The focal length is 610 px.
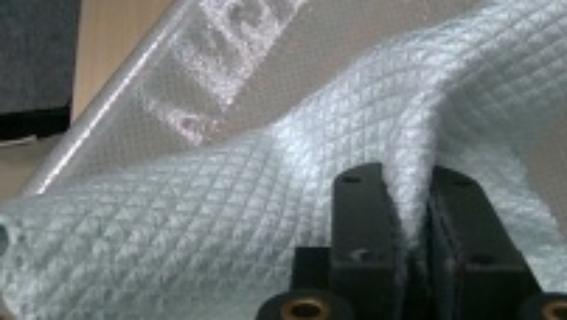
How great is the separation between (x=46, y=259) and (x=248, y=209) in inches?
1.63

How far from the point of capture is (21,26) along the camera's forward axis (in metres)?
1.191

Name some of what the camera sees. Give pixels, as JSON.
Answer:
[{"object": "bunched pale-green cloth", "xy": [307, 240]}]

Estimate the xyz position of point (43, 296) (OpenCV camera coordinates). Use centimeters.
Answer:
(-3.8, 2.2, 10.1)

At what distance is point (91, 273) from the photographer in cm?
10.6

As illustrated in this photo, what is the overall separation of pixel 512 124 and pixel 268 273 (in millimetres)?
77

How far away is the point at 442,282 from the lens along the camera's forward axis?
81 millimetres

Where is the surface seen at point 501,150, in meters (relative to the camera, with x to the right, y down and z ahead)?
(0.058, -0.003, 0.157)

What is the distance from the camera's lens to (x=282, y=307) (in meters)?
0.072

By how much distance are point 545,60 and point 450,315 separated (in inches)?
4.02

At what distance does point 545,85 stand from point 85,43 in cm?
29.3

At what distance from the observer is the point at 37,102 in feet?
3.670

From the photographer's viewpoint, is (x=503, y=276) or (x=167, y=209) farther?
(x=167, y=209)

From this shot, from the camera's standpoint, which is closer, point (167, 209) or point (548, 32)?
point (167, 209)

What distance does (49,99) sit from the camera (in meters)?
1.120

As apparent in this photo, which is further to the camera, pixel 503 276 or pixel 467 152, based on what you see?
pixel 467 152

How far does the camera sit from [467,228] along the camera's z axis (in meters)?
0.082

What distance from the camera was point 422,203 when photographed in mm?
99
